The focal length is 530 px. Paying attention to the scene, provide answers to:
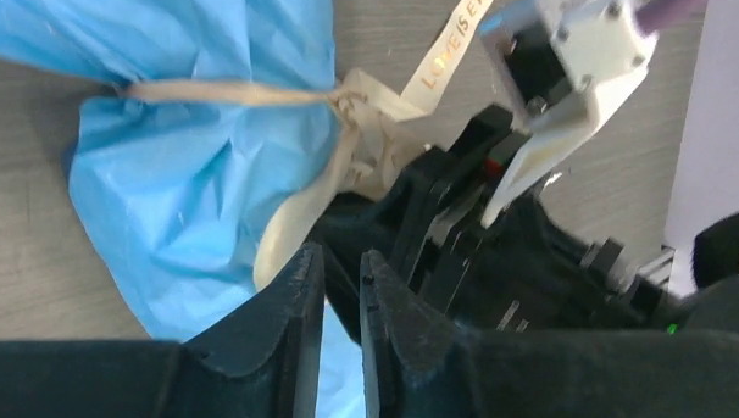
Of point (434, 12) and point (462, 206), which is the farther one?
point (434, 12)

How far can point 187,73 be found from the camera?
0.20 metres

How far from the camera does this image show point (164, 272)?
0.24 m

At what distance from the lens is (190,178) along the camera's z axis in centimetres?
23.1

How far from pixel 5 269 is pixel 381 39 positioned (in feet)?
0.75

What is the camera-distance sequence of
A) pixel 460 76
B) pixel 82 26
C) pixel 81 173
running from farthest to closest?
pixel 460 76 > pixel 81 173 > pixel 82 26

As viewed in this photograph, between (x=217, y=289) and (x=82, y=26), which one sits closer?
(x=82, y=26)

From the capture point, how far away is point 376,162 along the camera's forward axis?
237 millimetres

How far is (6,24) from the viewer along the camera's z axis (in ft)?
0.58

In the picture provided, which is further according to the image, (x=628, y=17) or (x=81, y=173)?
(x=81, y=173)

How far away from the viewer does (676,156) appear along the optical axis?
655 mm

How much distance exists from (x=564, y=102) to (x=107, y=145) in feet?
0.56

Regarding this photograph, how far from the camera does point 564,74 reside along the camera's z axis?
0.15 meters

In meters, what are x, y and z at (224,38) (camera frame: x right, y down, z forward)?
(-0.052, -0.062, 0.185)

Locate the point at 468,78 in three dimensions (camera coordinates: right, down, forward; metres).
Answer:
(0.070, -0.093, 0.374)

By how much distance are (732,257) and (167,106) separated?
0.23 metres

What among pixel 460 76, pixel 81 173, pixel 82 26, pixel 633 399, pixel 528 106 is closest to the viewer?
pixel 633 399

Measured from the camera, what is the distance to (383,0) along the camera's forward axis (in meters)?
0.31

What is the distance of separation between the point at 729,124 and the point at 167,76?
65.8cm

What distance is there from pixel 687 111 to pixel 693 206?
0.400ft

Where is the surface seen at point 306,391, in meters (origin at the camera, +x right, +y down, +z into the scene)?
(-0.012, 0.036, 0.104)

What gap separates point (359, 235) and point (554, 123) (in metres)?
0.09

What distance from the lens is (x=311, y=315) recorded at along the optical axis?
0.10 meters
